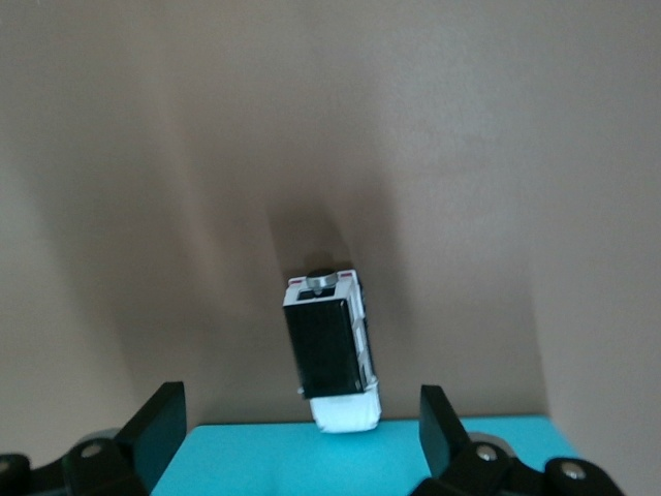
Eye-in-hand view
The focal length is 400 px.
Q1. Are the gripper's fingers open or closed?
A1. The gripper's fingers are open, with a gap between them.

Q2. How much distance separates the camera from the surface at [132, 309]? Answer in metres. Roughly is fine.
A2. Approximately 0.33m

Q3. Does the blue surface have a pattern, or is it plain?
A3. The blue surface is plain, with no visible pattern.

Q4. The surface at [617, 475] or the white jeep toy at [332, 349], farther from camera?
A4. The surface at [617, 475]

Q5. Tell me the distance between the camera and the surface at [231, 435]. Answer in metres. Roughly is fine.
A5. Approximately 0.33m

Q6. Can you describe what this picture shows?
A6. A small white and black toy vehicle sits between a plain beige-grey surface and a bright blue one, with two black gripper fingers at the bottom of the view.

